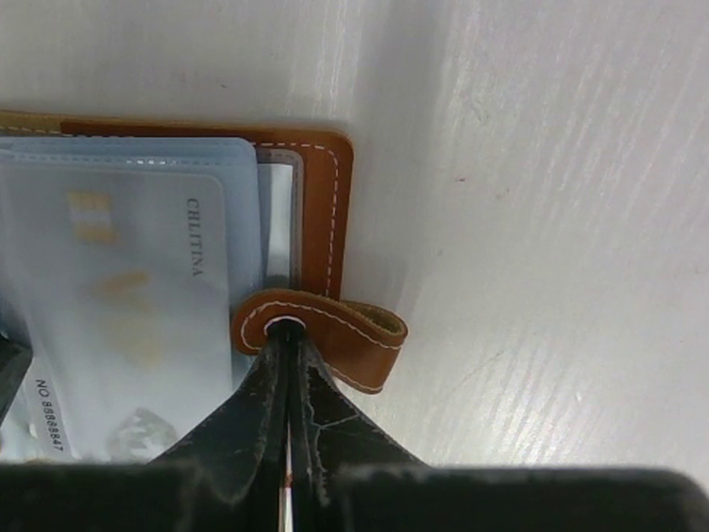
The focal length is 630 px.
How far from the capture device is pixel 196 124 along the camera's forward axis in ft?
0.405

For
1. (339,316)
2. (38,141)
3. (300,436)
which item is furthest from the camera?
(339,316)

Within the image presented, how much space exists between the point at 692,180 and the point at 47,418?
0.155 meters

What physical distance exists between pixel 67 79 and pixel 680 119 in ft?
0.388

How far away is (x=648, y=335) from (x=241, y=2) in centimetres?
11.8

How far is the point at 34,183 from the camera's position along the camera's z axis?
0.384ft

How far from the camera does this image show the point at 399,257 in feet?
0.465

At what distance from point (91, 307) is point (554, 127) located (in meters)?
0.103

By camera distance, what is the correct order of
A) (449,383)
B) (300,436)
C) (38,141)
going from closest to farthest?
(300,436), (38,141), (449,383)

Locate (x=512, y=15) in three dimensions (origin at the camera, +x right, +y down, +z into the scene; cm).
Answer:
(2.8, -4.5, 11.6)

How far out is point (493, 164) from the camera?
0.430ft

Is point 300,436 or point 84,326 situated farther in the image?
point 84,326

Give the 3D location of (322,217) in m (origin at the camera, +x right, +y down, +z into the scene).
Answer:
(-0.007, -0.010, 0.132)

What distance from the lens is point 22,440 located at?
0.154 meters

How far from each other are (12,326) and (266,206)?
0.065 meters

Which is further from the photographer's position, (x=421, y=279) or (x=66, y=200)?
(x=421, y=279)

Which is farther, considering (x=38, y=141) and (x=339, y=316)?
(x=339, y=316)

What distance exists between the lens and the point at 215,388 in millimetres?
147

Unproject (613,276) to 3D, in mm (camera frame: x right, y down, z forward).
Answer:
(57, 3, 147)

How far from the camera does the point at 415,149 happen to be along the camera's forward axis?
0.422ft

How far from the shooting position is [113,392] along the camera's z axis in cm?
14.6

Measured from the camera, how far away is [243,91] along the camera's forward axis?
4.75 inches

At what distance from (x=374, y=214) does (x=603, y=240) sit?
50mm
